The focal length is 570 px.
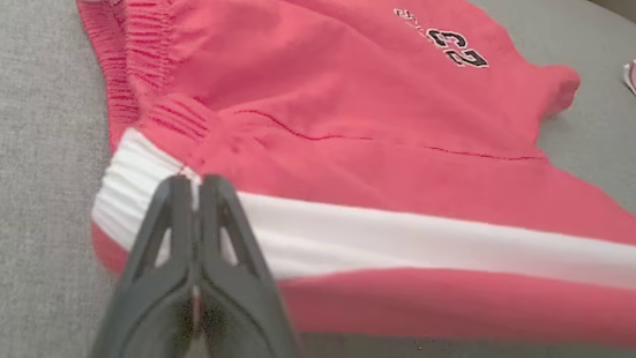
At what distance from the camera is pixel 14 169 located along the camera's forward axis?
0.593 ft

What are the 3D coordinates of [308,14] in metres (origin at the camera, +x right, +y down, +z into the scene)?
(-0.005, -0.081, 0.277)

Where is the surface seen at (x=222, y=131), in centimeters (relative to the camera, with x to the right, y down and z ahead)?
(-3.5, -1.7, 20.2)

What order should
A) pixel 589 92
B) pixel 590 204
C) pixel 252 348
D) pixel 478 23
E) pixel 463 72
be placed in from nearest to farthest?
pixel 252 348
pixel 590 204
pixel 463 72
pixel 478 23
pixel 589 92

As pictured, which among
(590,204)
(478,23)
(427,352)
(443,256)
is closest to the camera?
(443,256)

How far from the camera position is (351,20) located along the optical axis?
0.31 metres

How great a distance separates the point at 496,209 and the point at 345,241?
0.17 metres

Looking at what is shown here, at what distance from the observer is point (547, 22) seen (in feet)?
1.72

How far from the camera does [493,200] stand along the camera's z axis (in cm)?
27.3

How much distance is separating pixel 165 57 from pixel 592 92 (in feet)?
1.16

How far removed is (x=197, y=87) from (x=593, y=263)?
0.468 ft

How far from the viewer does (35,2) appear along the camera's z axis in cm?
22.6

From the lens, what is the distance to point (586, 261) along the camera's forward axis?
148mm

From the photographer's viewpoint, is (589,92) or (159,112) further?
(589,92)

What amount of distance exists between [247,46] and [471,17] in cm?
21.9

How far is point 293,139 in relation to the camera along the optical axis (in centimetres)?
22.8

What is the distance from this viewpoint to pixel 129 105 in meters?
0.21

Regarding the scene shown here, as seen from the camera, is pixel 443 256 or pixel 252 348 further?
pixel 443 256

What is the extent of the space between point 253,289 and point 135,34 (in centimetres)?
15.5

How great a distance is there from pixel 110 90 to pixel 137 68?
0.73 inches

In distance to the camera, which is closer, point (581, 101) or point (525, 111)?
point (525, 111)

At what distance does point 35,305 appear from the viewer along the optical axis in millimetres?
165

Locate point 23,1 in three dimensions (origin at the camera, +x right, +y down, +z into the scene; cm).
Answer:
(-12.8, -7.8, 22.4)
